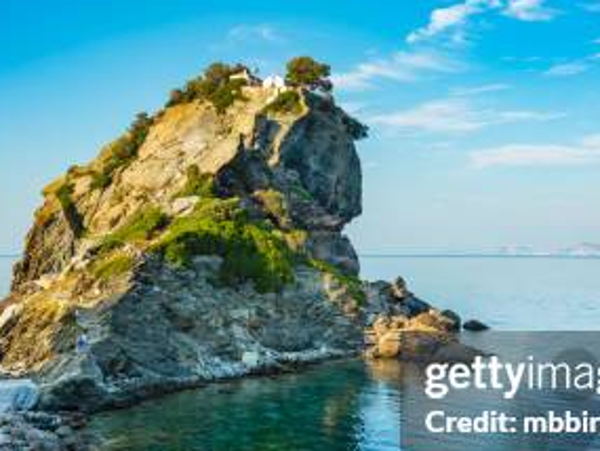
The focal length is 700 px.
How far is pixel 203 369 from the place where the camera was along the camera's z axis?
226 feet

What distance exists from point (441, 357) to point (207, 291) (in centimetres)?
2691

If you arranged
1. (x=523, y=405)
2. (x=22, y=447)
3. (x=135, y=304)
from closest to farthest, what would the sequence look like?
(x=22, y=447), (x=523, y=405), (x=135, y=304)

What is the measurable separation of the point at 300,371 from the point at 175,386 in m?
14.1

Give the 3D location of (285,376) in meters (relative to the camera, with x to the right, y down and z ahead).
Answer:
(-1.53, 15.27, 69.76)

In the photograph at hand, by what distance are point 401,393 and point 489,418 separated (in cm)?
1186

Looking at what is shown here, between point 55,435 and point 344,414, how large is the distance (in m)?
20.9

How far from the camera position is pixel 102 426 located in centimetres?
4888

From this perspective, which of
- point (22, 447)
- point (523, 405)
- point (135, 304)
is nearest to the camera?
point (22, 447)

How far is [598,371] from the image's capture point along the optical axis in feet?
235

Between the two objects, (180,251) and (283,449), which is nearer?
(283,449)

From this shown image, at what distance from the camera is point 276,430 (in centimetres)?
4755

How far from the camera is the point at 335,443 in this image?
44057 millimetres

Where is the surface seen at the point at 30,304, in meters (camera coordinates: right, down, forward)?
(-30.02, 8.98, 77.09)

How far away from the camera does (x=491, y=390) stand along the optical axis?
60042mm

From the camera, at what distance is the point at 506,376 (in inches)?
2626

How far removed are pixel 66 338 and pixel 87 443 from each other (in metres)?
23.7

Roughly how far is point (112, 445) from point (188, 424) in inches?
276

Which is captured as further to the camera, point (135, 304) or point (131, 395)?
point (135, 304)

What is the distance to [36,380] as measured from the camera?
5809 centimetres

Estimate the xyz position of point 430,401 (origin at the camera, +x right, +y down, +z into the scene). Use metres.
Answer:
(10.60, 14.49, 56.99)

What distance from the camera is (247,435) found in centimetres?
4623

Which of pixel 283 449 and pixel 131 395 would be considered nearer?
pixel 283 449
